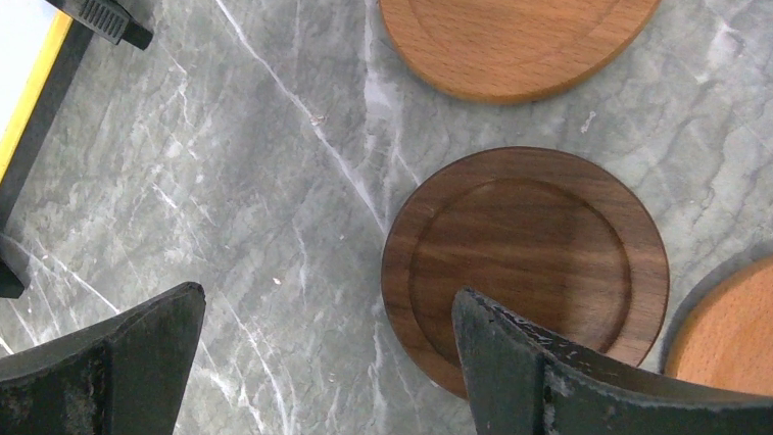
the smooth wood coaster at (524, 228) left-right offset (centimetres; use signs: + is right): +7
